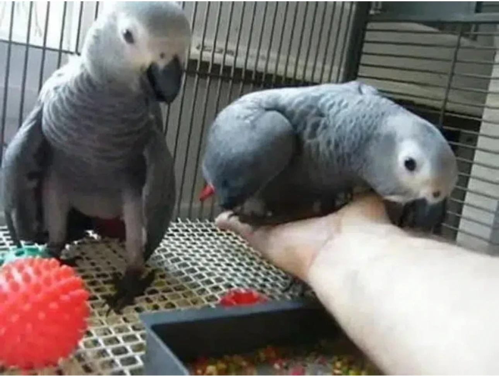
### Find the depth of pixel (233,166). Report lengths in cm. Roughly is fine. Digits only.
94

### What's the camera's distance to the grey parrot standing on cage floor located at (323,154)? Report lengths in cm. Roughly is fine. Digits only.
96

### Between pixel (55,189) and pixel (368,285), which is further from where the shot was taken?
pixel (55,189)

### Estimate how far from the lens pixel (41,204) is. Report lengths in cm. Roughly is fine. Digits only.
92

